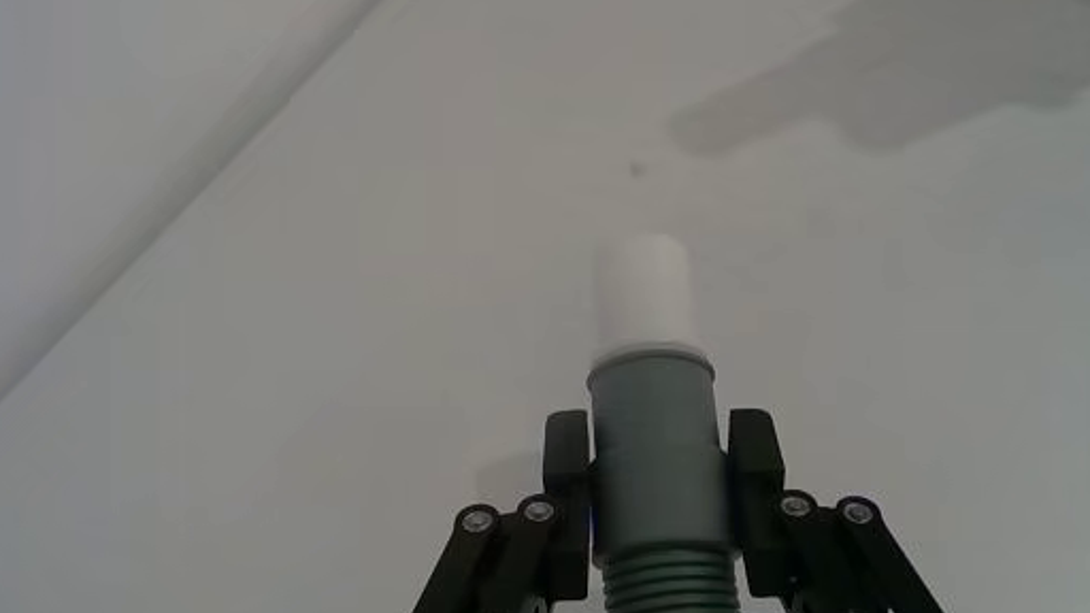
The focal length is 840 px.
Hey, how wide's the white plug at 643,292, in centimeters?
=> Just about 2.1 centimeters.
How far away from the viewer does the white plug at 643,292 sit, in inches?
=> Close to 6.9 inches.
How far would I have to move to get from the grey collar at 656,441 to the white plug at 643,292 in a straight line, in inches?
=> 1.5 inches
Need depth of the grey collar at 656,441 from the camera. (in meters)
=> The camera is 0.150 meters from the grey collar at 656,441.
